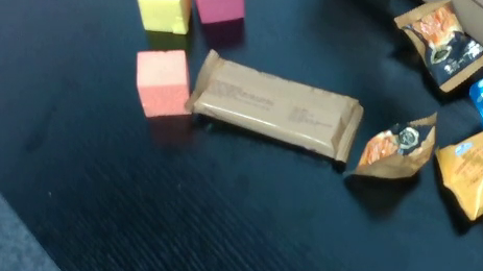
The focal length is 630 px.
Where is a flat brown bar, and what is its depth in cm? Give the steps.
Pixel: (276, 107)
Edge pixels: (197, 79), (356, 133)
Span in pixels = √((356 - 197)² + (133 - 79)²) = 168 px
True span ≈ 13.4 cm
Depth = focal length × true span / span in pixels = 630 × 13.4 / 168 = 50.2 cm
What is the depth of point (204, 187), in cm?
47.4
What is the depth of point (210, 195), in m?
0.47
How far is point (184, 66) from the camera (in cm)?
49.4
